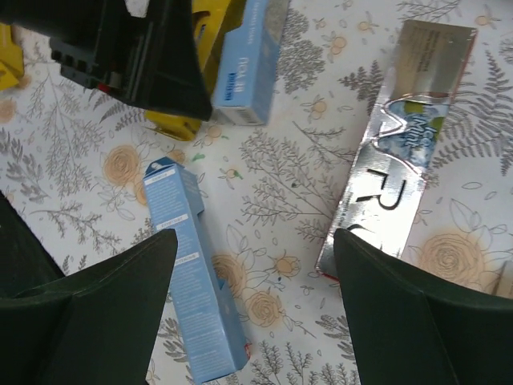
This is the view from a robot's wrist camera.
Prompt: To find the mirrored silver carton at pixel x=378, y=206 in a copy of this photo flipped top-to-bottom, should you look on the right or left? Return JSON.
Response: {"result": "right"}

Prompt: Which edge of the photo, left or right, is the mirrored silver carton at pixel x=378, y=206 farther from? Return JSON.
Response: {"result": "left"}

